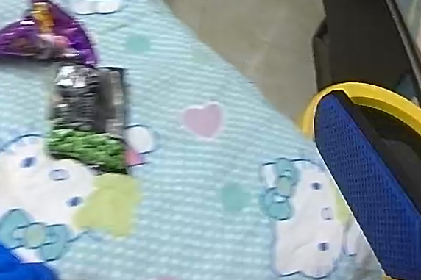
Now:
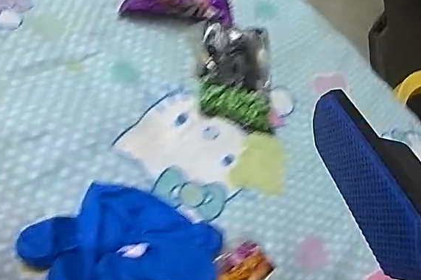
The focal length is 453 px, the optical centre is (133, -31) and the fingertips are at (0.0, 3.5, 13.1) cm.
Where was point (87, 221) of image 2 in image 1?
out of view
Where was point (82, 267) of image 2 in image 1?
out of view
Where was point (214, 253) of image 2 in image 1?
out of view
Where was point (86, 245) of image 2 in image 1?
out of view
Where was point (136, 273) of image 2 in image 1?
out of view
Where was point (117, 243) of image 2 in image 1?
out of view
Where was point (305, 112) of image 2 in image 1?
[171, 148]
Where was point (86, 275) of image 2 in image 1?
out of view
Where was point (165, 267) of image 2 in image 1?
out of view
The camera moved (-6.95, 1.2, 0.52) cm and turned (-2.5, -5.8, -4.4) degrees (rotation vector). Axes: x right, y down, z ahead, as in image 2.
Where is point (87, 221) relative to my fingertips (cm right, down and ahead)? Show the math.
Match in image 1: out of view, so can't triangulate
Estimated depth ≈ 16.2 cm
Right of the camera ≈ -1.9 cm
Down from the camera ≈ 10.2 cm
Offset = (right, down, depth) − fingertips = (-1.9, 10.2, 16.2) − (0.0, 3.5, 13.1) = (-1.9, 6.7, 3.1) cm
Between the fingers? no
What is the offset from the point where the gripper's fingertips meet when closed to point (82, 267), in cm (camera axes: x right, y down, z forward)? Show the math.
Match in image 1: out of view, so can't triangulate
Estimated depth ≈ 14.6 cm
Right of the camera ≈ -2.0 cm
Down from the camera ≈ 11.5 cm
Offset = (right, down, depth) − fingertips = (-2.0, 11.5, 14.6) − (0.0, 3.5, 13.1) = (-2.0, 8.0, 1.5) cm
Between the fingers? no
